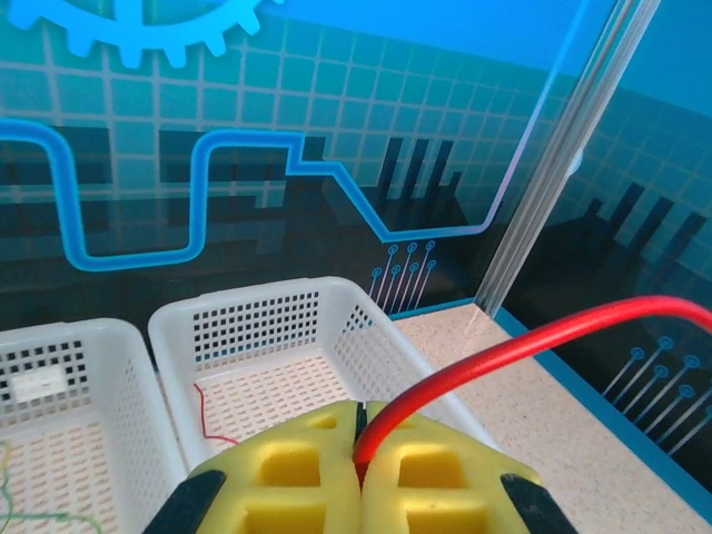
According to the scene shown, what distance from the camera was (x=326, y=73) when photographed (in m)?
0.443

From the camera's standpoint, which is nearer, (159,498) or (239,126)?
(159,498)

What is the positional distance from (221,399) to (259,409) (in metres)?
0.046

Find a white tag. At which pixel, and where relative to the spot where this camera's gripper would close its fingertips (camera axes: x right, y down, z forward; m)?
[39, 384], offset (-0.308, 0.080, 0.322)

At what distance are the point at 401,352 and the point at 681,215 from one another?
0.418 meters

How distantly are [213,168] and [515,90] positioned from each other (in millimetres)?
415

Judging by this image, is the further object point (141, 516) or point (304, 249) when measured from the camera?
point (304, 249)

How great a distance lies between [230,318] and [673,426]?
62.3 cm

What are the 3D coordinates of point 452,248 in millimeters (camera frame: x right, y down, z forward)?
(160, -29, 720)

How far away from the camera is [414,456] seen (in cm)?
7.1

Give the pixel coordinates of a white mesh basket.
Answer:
[255,299]

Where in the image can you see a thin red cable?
[203,407]

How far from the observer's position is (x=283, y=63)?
0.416 metres

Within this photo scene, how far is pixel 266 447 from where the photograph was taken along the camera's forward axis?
0.071m

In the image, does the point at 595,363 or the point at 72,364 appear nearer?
the point at 72,364

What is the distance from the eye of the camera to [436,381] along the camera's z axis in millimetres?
65

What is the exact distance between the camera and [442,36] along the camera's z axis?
0.482m

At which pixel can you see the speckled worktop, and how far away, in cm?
(556,434), 58.7 cm

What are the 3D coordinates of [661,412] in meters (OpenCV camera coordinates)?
(0.438, 0.209, 0.614)

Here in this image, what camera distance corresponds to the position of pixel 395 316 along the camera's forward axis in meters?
0.739

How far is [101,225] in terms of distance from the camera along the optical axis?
0.415 m
